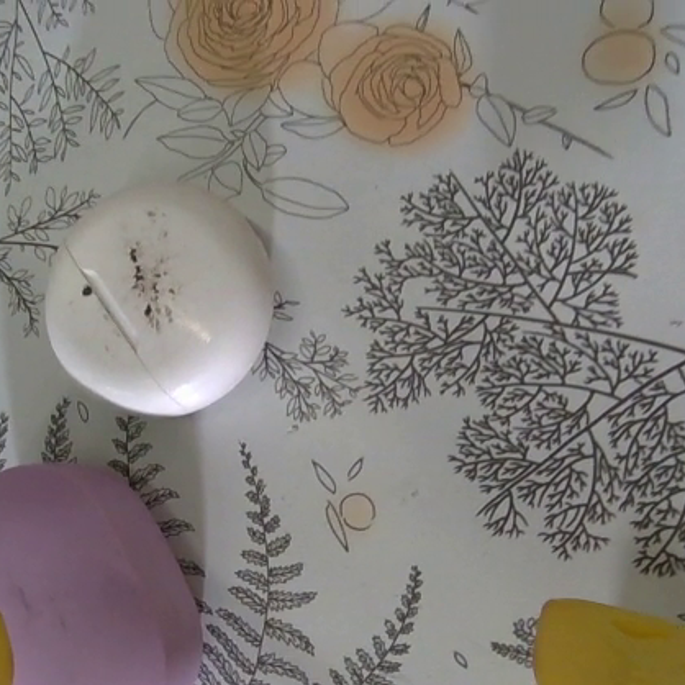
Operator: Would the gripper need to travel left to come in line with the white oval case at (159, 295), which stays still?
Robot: Yes
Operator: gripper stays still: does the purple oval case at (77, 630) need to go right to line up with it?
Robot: Yes
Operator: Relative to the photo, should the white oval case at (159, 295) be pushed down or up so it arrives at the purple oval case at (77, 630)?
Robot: down
